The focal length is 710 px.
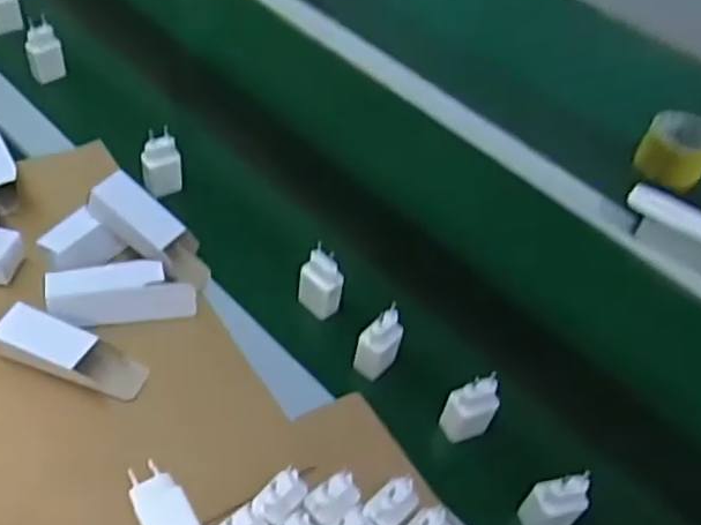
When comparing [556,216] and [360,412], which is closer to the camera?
[360,412]

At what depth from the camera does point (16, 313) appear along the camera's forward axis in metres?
0.615

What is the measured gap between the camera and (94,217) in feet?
2.263

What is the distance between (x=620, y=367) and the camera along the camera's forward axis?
0.705 metres

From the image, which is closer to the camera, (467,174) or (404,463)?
(404,463)

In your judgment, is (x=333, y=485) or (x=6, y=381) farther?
(x=6, y=381)

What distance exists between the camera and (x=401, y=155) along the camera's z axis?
1067 millimetres

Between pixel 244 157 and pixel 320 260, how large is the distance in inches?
25.29

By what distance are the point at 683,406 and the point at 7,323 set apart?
1.984 feet

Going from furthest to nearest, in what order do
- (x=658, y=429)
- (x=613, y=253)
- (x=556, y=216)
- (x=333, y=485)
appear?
(x=556, y=216), (x=613, y=253), (x=658, y=429), (x=333, y=485)

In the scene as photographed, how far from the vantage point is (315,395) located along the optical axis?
637 mm

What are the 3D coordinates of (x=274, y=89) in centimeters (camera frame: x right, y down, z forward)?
(-13.1, -29.3, 123.1)

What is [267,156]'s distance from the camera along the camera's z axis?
4.115ft

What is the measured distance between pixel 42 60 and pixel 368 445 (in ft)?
2.152

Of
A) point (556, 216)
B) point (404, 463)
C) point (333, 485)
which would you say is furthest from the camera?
point (556, 216)

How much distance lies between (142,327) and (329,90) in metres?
0.630

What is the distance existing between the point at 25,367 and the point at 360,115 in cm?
67.6

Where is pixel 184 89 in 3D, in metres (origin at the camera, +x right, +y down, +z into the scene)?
(-0.312, -0.322, 1.341)

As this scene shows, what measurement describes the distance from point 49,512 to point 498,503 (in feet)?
1.716

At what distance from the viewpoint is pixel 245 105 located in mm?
1271

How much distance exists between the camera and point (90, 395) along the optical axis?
0.596 metres

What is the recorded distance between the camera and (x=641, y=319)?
2.270 ft

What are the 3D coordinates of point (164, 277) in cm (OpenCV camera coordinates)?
(-17.6, 1.4, 66.2)
